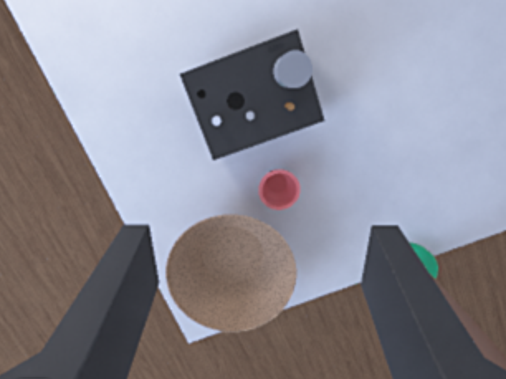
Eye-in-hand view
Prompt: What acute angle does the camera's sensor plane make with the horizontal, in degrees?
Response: 16

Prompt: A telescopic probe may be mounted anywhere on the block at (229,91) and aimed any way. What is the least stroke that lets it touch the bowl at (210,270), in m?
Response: 0.076

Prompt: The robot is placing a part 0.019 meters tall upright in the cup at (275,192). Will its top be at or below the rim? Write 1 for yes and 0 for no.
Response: 1

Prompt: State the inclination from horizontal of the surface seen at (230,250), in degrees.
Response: 0

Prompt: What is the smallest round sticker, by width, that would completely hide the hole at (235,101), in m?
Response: 0.022

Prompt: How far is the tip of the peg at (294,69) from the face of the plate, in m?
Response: 0.051

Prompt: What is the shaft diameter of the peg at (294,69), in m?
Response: 0.038

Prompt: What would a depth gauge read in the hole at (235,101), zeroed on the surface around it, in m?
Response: 0.016

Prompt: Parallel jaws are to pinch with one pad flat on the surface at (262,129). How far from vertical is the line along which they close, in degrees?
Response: 0

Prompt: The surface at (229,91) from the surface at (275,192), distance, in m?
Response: 0.178

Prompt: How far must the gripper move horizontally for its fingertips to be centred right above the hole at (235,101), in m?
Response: 0.033

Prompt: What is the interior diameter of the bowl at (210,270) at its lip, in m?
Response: 0.183

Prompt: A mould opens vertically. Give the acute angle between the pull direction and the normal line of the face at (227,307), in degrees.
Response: 57

